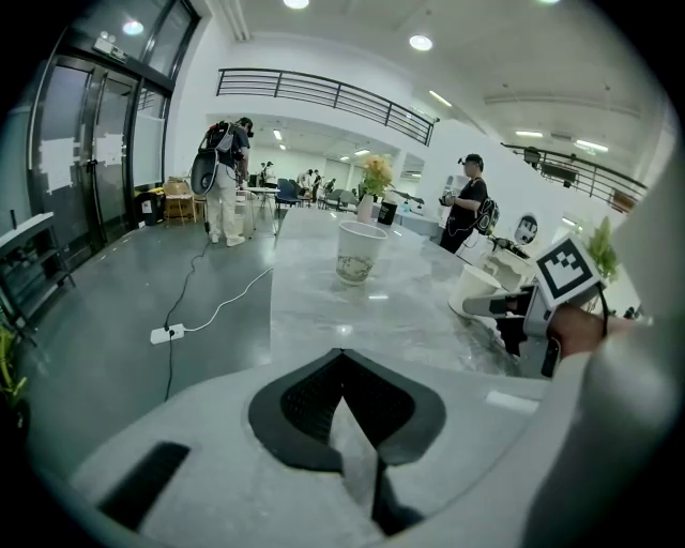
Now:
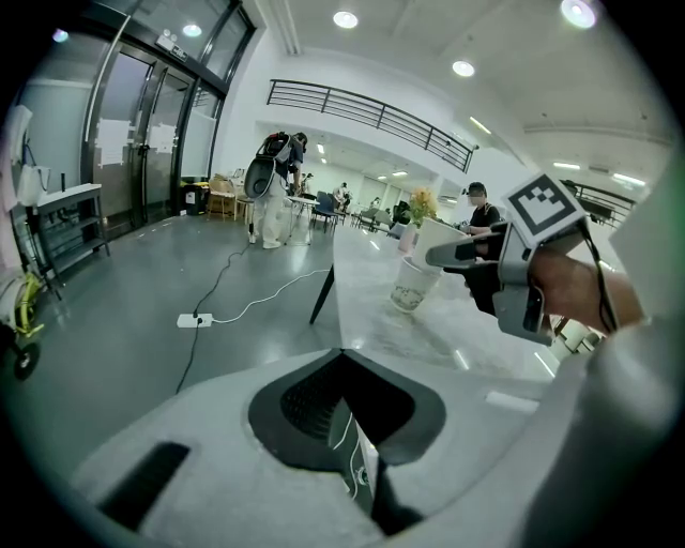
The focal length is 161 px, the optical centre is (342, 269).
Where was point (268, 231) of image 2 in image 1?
[229, 228]
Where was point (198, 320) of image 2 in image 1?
[170, 333]
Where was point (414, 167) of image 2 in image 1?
[376, 144]
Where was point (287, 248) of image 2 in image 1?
[252, 242]
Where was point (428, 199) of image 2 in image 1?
[382, 168]
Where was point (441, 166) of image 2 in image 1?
[403, 141]
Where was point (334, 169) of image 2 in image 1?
[294, 154]
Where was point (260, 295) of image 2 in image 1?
[229, 295]
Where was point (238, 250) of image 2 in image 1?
[199, 253]
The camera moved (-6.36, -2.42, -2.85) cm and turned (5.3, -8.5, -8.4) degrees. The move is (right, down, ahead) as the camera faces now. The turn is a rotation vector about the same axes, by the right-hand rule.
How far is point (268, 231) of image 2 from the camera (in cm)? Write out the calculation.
Same point in image 1: (229, 228)
Lens distortion: too large to triangulate
Depth by eye ≈ 190.2 cm
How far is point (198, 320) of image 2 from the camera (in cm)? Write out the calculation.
Same point in image 1: (170, 333)
Lens distortion: too large to triangulate
Depth by eye ≈ 80.9 cm
